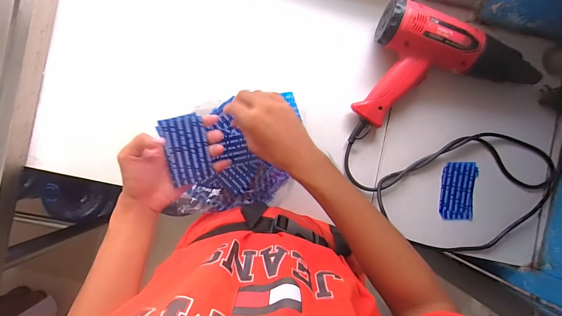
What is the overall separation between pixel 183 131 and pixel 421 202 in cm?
41.2

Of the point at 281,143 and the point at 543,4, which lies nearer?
the point at 281,143

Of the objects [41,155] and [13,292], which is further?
[13,292]

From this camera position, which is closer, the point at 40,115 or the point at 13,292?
the point at 40,115

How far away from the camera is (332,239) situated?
1.410 ft

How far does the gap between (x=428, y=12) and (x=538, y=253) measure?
46.8 cm

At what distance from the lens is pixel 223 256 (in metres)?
0.296

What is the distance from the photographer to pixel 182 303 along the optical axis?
0.762 ft

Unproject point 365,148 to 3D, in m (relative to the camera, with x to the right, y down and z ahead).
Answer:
(0.148, -0.017, 0.529)

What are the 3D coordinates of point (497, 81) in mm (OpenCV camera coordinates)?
(362, -128, 505)

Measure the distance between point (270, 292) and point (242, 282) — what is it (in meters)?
0.036

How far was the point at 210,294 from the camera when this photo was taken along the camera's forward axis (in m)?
0.247

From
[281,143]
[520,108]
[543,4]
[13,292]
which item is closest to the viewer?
[281,143]

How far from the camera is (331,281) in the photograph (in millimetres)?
309

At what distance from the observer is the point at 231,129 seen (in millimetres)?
489

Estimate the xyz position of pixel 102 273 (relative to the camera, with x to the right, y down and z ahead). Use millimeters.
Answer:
(-220, 142, 372)

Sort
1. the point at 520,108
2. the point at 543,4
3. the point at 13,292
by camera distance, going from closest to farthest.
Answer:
the point at 543,4 < the point at 520,108 < the point at 13,292

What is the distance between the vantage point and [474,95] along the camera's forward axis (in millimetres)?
513

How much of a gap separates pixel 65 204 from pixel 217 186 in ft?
2.456

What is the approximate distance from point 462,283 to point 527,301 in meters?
0.153

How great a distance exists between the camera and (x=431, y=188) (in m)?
0.529

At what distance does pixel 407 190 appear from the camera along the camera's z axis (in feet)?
1.717

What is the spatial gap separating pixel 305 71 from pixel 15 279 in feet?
5.177
